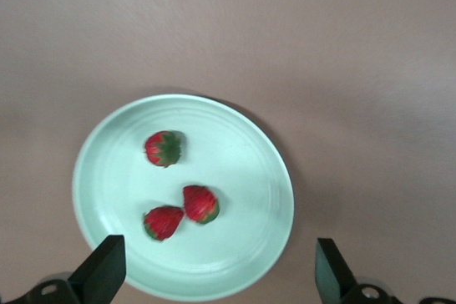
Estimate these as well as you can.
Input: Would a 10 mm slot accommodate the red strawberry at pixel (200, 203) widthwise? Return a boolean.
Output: False
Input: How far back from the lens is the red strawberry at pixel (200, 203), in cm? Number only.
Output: 28.1
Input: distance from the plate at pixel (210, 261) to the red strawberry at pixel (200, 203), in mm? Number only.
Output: 75
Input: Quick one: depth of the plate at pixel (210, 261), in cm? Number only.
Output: 31.8
